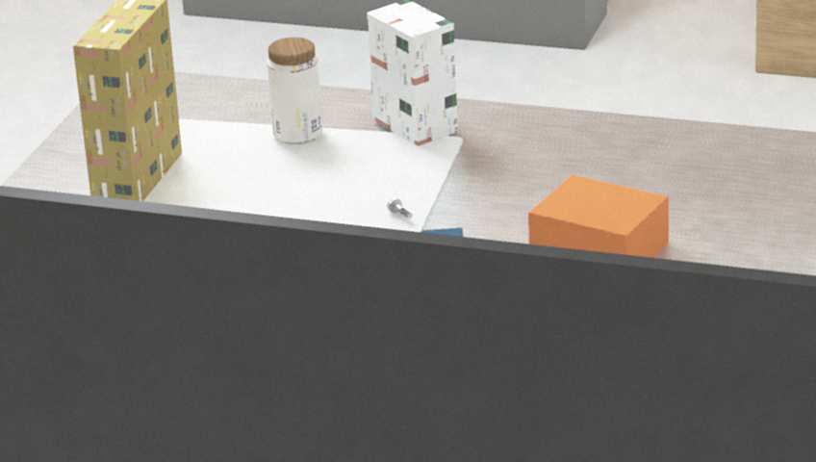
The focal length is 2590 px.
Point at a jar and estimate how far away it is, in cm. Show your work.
Position in the image: (294, 90)
Edge pixels: (290, 38), (299, 143)
Span in pixels = √((299 - 290)² + (143 - 38)²) = 105 px
True span ≈ 13.5 cm
Depth = focal length × true span / span in pixels = 2590 × 13.5 / 105 = 333.0 cm
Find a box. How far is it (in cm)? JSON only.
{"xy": [413, 72], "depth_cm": 325.9}
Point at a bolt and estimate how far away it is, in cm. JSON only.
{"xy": [397, 207], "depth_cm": 313.8}
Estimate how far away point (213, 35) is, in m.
5.26
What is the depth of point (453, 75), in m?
3.30
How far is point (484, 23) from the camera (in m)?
5.15
